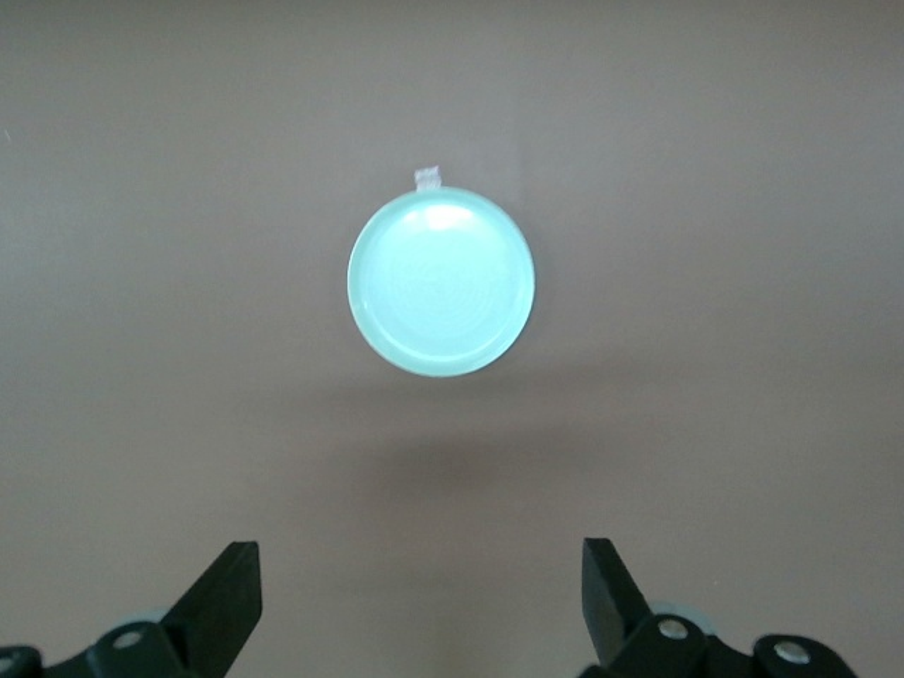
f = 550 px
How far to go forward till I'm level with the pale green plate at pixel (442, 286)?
About 0.396 metres

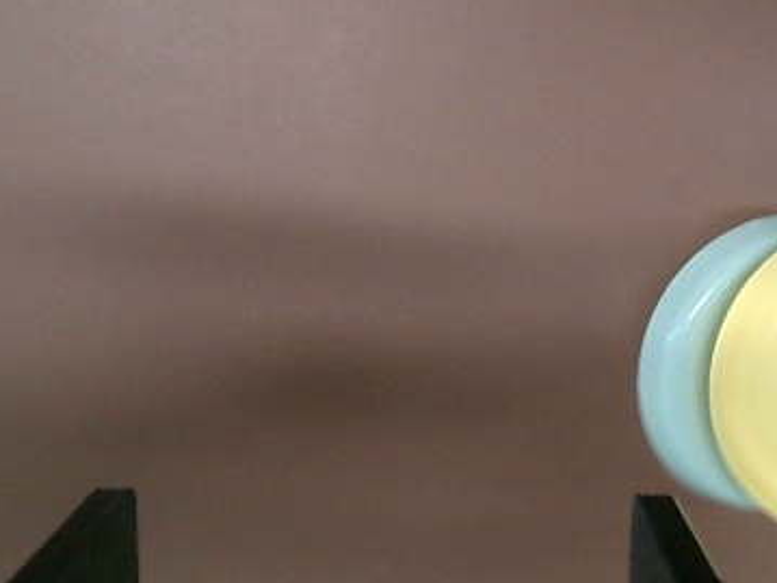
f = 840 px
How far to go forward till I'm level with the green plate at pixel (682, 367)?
About 0.284 metres

